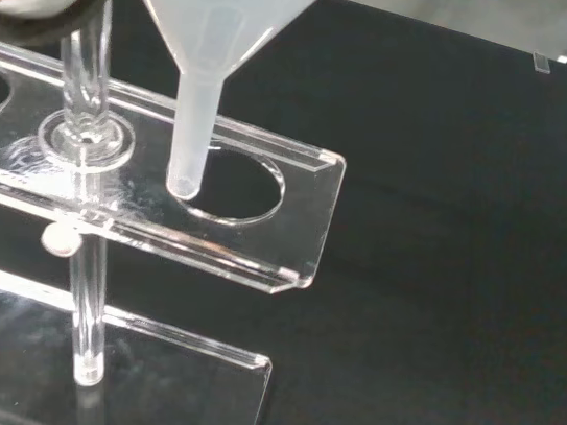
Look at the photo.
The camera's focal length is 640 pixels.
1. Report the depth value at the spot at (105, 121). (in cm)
24.3 centimetres
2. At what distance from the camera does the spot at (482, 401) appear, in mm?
415 millimetres
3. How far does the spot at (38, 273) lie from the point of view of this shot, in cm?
41.4 centimetres
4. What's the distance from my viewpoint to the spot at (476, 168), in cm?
59.7 centimetres
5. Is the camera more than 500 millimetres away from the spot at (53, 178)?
nope
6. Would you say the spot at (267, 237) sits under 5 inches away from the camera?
nope
